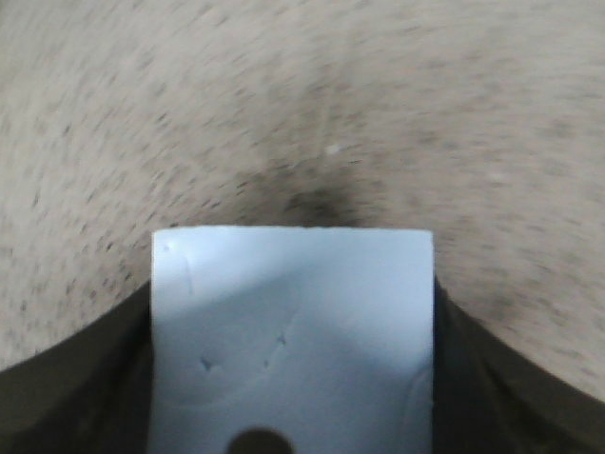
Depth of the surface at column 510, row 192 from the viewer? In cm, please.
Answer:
It's about 18.3 cm away.
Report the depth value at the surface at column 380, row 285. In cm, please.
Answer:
I'd say 9.5 cm.
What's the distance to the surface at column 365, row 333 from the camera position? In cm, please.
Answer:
It's about 9.4 cm away.
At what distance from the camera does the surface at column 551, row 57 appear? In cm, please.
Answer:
Maybe 18.6 cm.
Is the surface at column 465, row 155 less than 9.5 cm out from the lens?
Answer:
no
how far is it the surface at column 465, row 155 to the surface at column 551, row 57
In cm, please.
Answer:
Looks like 5.3 cm.
